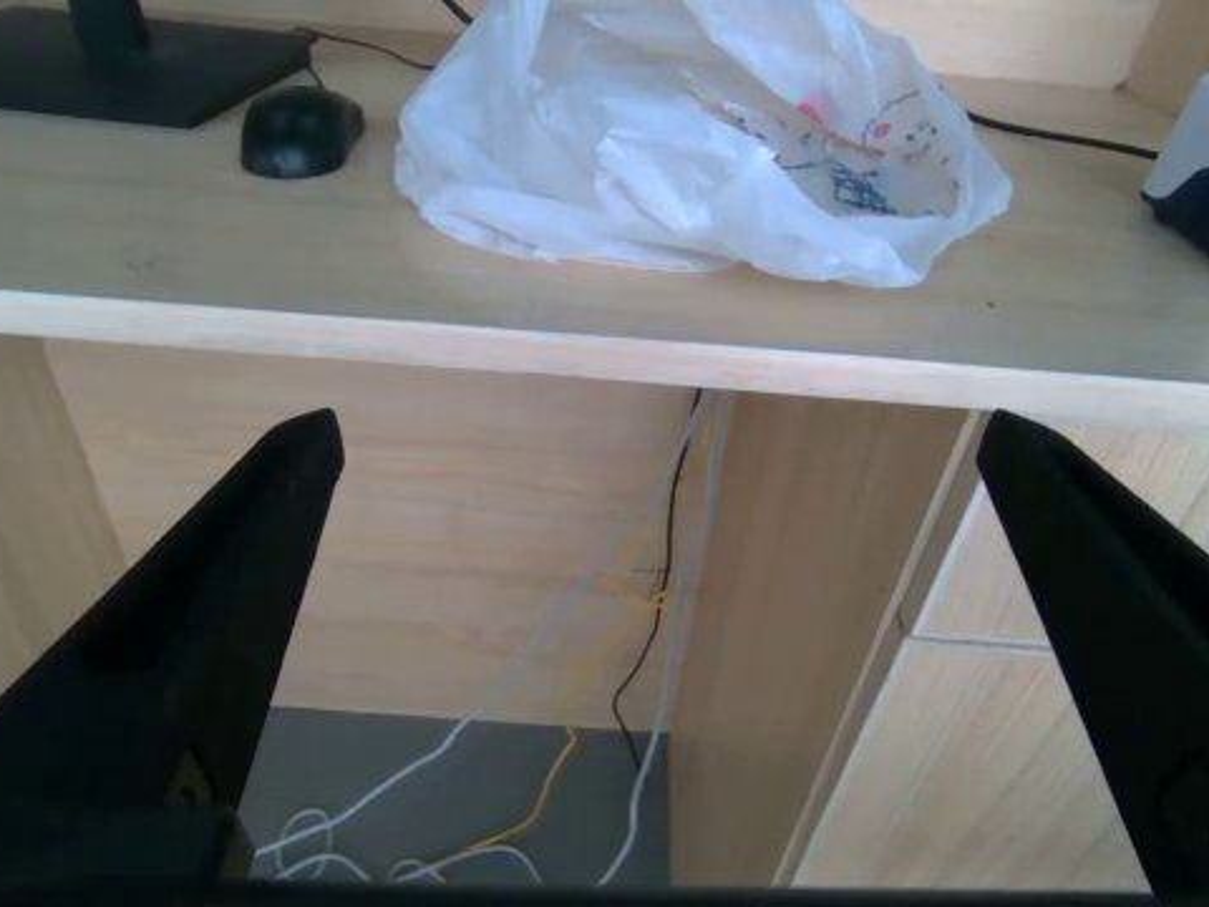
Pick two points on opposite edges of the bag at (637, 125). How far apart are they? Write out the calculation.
Physical size ≈ 27.3 cm
Edges: (405, 106), (988, 154)
Apparent size = √((988 - 405)² + (154 - 106)²) = 585 px
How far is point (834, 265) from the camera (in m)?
0.280
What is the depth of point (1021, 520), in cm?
11.6
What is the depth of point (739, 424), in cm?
77.9
